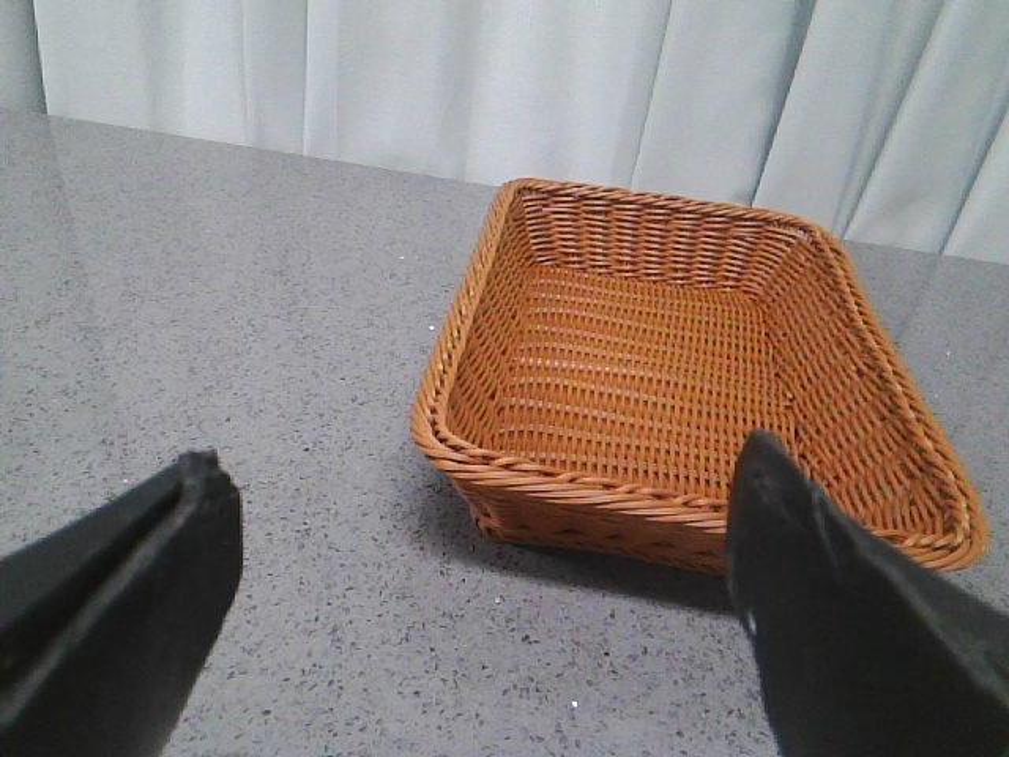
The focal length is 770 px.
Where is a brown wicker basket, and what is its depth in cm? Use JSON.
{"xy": [628, 330], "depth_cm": 52.3}
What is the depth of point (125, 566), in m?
0.076
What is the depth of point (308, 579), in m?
0.332
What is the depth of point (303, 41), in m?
0.693
